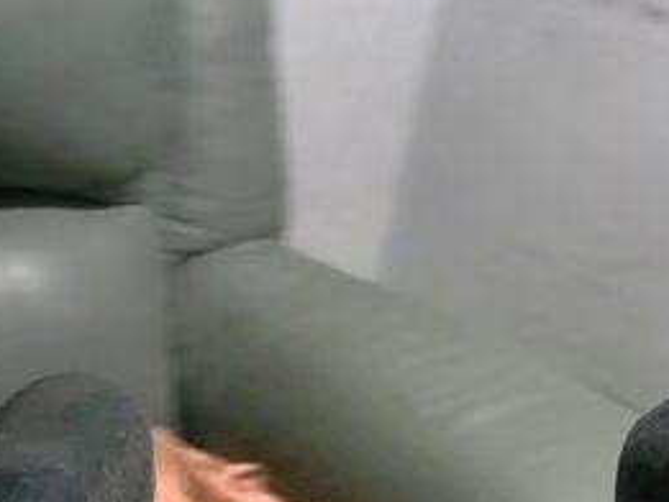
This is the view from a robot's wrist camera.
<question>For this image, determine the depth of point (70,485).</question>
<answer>3.0 in</answer>
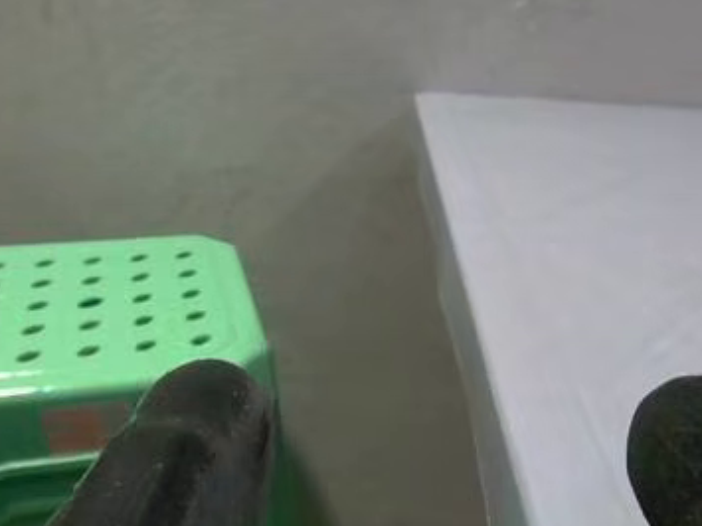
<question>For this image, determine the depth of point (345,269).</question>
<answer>34.3 in</answer>
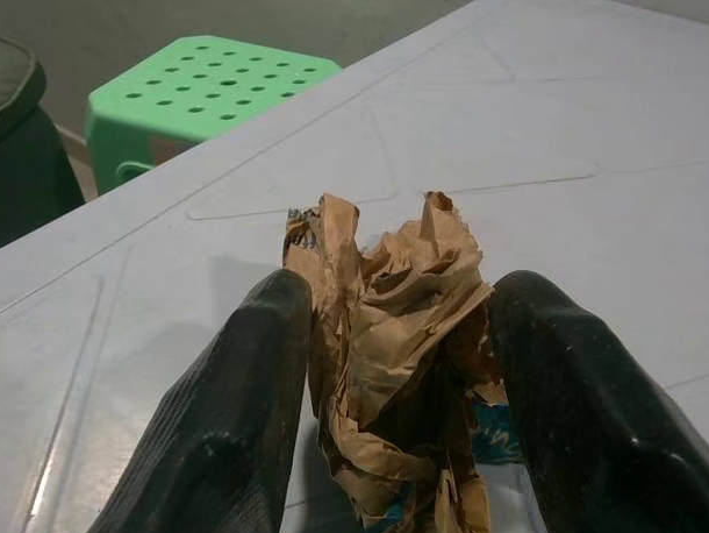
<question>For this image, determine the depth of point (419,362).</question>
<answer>3.5 in</answer>
